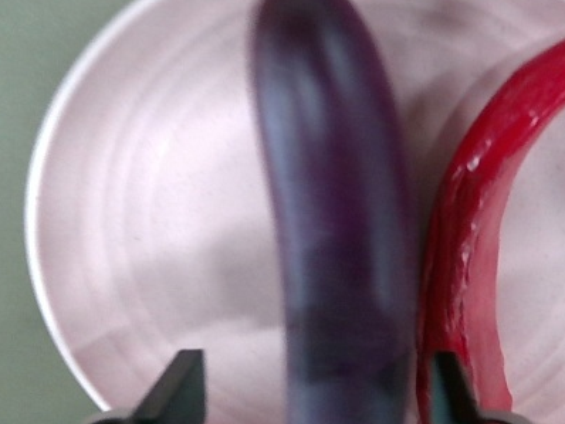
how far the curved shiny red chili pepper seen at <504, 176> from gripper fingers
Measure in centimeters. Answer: Looks like 8.1cm.
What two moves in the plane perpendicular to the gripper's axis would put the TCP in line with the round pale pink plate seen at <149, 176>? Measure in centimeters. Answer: It's 5.2cm to the left and 5.9cm up in the gripper's frame.
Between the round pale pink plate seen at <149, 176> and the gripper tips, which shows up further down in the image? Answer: The gripper tips are further down in the image.
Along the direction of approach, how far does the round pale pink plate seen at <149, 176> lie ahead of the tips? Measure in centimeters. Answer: 1.1cm forward.
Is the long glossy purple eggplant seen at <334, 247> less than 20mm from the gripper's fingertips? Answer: no
